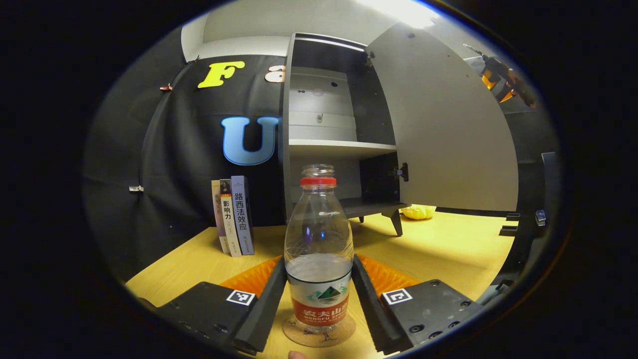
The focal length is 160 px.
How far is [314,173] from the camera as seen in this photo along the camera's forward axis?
0.126 m

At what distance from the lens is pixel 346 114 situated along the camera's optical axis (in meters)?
0.741

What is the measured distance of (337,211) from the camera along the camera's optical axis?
122mm

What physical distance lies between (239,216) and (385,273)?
0.418 meters

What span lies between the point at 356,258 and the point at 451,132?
1.266ft

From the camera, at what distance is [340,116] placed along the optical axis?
0.730 metres

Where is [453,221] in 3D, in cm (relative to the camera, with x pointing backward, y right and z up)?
(-54.4, 61.0, -20.6)

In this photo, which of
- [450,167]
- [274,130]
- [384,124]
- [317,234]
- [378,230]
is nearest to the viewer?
[317,234]

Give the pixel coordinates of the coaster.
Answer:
(319,333)

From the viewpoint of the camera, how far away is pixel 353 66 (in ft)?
2.154

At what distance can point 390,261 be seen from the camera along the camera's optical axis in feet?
1.143

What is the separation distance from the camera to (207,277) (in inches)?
9.64

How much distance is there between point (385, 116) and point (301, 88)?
451 millimetres

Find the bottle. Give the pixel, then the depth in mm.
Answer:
(318, 259), 106 mm

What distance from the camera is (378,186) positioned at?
23.72 inches

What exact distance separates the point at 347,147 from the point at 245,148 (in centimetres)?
56.8

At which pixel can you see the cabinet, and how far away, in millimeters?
(324,124), 702 millimeters

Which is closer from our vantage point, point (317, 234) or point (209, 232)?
point (317, 234)

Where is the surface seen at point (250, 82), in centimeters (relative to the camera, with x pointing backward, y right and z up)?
(-74.5, -44.7, 70.7)

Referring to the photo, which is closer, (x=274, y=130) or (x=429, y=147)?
(x=429, y=147)
